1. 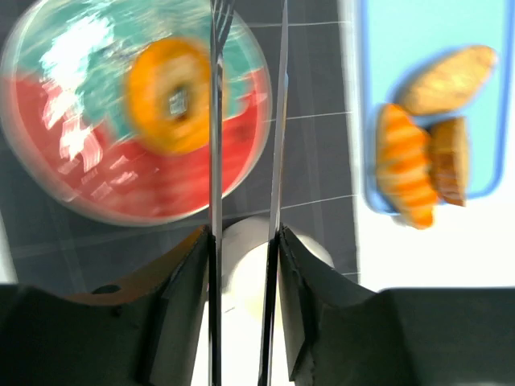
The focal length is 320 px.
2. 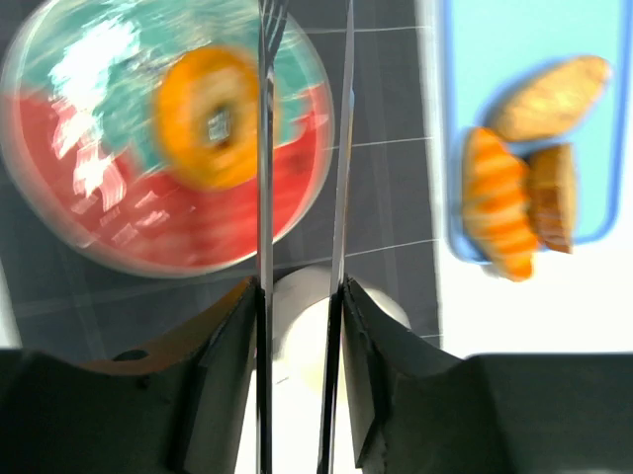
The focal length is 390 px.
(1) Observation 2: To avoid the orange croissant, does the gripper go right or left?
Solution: Left
